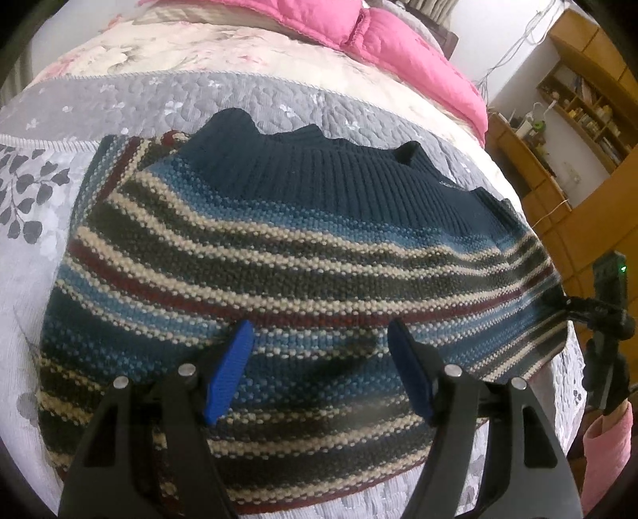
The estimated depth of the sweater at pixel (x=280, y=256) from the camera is 137 millimetres.
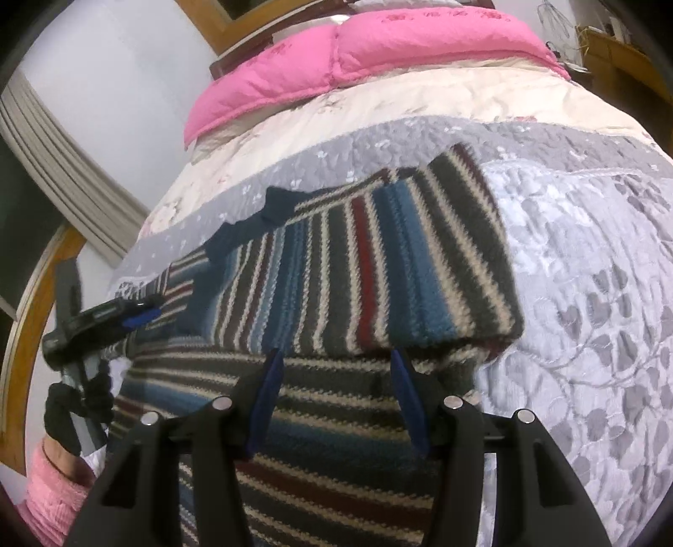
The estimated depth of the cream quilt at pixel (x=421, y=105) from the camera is 336 millimetres.
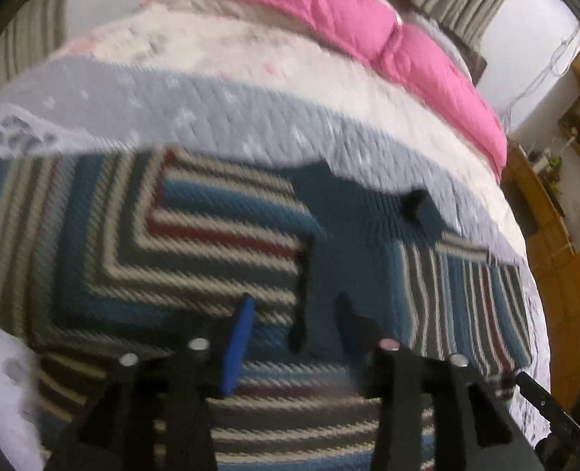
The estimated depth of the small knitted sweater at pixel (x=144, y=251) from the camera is 146 millimetres.
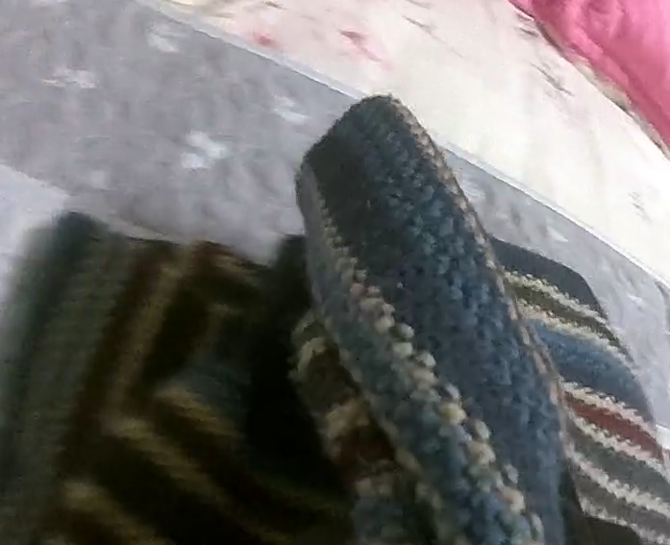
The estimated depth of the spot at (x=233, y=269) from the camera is 252 millimetres.
